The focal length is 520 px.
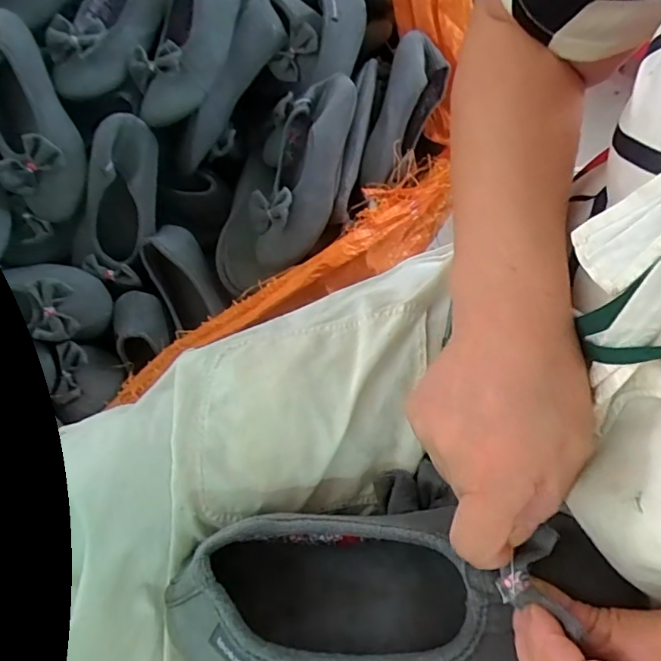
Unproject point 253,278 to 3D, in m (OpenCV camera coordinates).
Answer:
(-0.095, -0.065, 0.634)

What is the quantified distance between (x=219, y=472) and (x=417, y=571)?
0.126 m

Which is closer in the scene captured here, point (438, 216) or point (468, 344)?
point (468, 344)

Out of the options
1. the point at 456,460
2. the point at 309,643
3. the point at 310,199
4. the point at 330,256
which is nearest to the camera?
the point at 456,460

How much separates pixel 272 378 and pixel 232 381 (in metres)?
0.026

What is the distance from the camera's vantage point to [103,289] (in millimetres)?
640

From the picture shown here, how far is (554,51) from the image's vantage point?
27.7 centimetres

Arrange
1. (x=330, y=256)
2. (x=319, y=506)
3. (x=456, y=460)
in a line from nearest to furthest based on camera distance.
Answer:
(x=456, y=460) < (x=319, y=506) < (x=330, y=256)

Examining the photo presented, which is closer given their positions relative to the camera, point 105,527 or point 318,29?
point 105,527

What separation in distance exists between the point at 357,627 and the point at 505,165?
0.259 metres

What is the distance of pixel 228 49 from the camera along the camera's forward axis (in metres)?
0.639

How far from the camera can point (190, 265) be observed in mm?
649

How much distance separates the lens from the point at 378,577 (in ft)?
0.974

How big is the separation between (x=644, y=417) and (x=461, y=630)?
0.448 feet

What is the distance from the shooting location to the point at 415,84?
630 millimetres

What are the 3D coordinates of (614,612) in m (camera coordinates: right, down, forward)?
(0.126, 0.125, 0.235)

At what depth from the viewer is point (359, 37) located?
679mm

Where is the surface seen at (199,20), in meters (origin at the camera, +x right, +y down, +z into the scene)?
(-0.159, -0.377, 0.614)

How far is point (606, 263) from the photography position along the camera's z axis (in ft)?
0.644

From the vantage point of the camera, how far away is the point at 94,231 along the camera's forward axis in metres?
0.635

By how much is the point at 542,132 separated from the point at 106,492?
31.4 centimetres

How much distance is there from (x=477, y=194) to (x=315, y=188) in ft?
1.109
